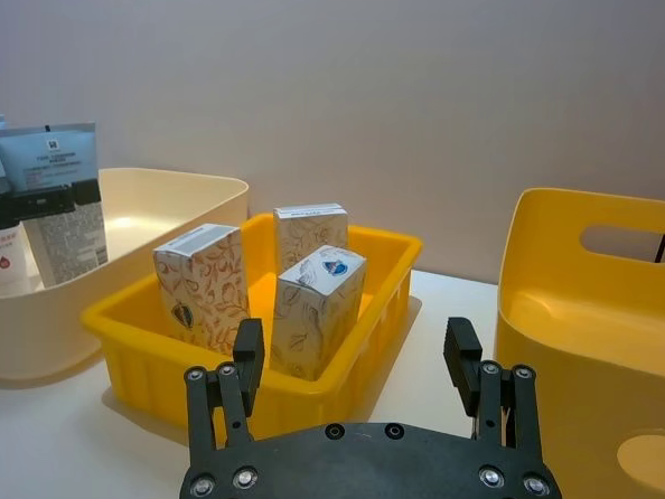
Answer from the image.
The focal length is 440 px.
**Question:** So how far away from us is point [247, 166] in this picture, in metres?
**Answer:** 0.564 metres.

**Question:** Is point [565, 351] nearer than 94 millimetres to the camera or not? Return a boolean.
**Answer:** False

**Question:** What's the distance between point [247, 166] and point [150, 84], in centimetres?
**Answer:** 17.3 centimetres.

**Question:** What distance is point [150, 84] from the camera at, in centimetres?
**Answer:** 57.4 centimetres.

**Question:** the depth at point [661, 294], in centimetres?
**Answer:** 41.1 centimetres.

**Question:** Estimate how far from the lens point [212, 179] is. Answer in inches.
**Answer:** 22.9 inches.

